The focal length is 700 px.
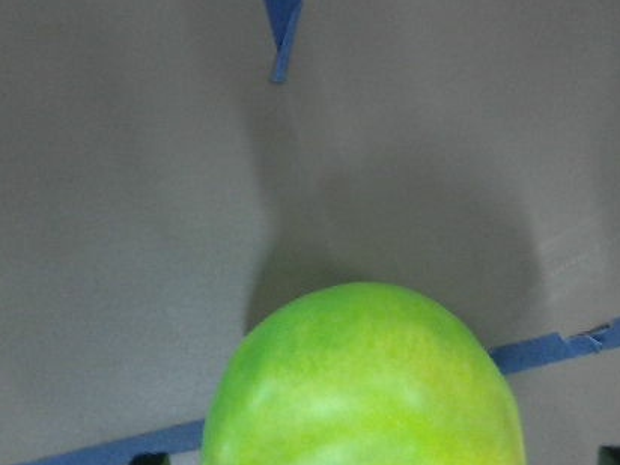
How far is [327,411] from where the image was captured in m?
0.15

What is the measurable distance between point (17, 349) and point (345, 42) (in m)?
0.13

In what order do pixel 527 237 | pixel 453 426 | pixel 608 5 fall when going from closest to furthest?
pixel 453 426, pixel 608 5, pixel 527 237

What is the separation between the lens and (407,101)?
188mm

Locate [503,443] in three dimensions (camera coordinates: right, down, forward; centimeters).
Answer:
(4.3, 4.6, 15.4)

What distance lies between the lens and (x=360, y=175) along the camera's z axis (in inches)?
7.68

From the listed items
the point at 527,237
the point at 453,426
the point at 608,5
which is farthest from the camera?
the point at 527,237

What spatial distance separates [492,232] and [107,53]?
11.7 cm

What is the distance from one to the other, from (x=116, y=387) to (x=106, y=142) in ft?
0.25

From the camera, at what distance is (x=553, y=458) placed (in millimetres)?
222

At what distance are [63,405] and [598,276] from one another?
0.17 meters

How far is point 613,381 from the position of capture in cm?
21.3

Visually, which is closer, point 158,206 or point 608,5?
point 608,5

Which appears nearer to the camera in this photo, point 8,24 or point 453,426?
point 453,426

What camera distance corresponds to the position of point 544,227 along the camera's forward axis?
19.8cm

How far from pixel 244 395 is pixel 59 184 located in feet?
0.28

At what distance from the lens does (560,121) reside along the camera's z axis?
189 millimetres

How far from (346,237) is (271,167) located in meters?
0.03

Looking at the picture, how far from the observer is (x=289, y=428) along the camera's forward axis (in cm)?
15.2

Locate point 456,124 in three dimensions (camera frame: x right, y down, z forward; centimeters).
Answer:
(4.0, -3.0, 19.0)

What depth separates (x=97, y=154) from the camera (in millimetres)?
195

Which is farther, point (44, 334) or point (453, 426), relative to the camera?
point (44, 334)

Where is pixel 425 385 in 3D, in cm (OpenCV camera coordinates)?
(2.5, 3.3, 15.2)
